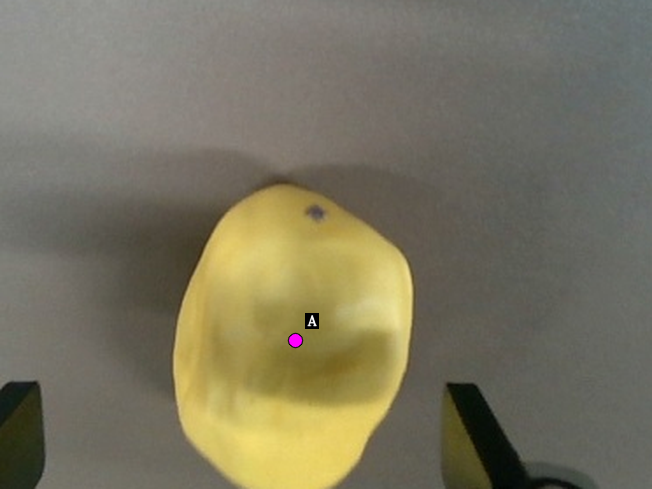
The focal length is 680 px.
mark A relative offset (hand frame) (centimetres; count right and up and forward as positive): (1.2, 2.6, -1.3)
